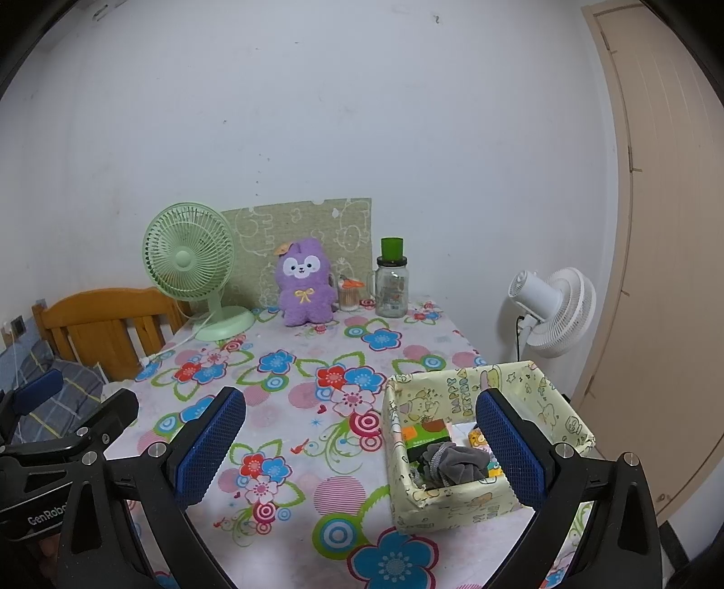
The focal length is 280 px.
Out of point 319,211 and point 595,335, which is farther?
point 595,335

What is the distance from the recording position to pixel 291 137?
0.61 metres

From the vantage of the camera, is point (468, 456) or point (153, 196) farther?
point (153, 196)

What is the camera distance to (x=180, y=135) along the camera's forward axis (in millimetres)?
542

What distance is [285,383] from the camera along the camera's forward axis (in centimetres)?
45.1

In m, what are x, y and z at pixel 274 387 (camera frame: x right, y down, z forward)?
(-0.142, 0.129, 0.441)

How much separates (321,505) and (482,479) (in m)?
0.17

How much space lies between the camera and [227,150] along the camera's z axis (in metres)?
0.59

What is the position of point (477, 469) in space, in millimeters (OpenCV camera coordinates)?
(96, 129, 186)

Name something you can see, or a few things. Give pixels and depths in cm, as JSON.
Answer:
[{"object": "fluffy purple plush toy", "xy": [304, 283], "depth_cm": 63.9}, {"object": "pale yellow paper-covered box", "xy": [457, 508], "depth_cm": 17.1}]

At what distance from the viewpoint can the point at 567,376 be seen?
104.2 cm

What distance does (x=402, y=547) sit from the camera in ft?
0.64

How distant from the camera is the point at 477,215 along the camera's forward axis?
2.421ft

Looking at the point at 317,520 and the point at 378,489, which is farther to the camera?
the point at 378,489

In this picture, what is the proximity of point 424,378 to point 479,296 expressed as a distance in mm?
632

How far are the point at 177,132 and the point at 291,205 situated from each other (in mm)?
426

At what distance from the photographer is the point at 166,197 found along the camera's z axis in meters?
0.61

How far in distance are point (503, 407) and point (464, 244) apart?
30.06 inches
